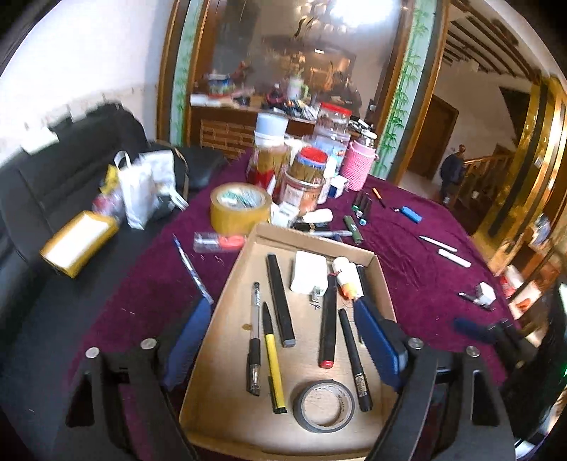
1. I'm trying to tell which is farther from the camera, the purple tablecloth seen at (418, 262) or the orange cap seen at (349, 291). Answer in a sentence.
It would be the purple tablecloth.
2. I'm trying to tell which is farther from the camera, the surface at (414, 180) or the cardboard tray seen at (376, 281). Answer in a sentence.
It would be the surface at (414, 180).
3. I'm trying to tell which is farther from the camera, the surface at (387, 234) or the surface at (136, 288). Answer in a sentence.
It would be the surface at (387, 234).
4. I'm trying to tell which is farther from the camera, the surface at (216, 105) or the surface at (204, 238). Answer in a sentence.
It would be the surface at (216, 105).
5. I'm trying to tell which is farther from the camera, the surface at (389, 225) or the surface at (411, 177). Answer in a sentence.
It would be the surface at (411, 177).
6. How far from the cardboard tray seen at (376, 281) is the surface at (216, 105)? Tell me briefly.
Somewhere around 51.6 in.
